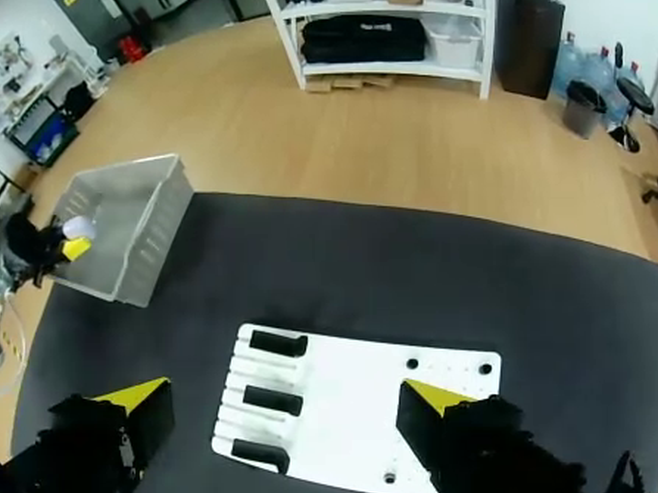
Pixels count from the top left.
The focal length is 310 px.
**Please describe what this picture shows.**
The picture shows a dark tabletop holding a white board with black pieces and a grey plastic bin, with black and yellow gripper fingers in the foreground and a room with a wooden-toned floor and a white shelf behind.

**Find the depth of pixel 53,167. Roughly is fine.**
2.4 m

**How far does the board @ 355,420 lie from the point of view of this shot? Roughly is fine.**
0.3 m

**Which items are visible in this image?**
White board, black pieces, grey bin, gripper fingers, dark table, white shelf, water bottles.

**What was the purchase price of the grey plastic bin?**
The photo cannot show its price.

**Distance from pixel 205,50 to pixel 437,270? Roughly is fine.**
3.4 m

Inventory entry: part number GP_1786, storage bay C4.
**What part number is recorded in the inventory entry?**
GP_1786

